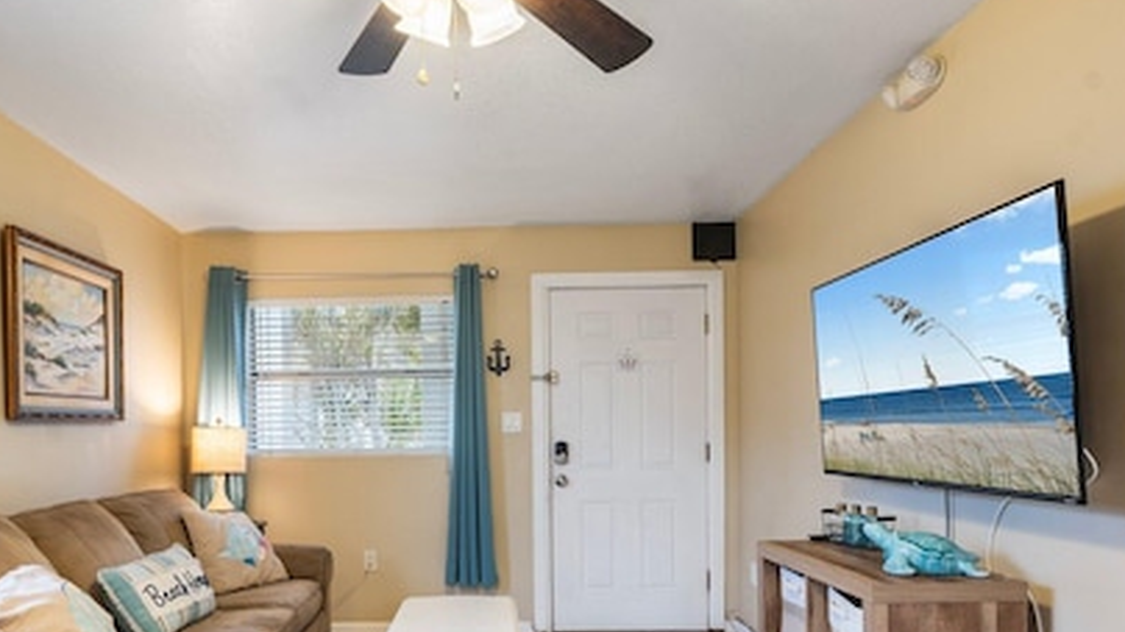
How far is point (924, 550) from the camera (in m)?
1.81
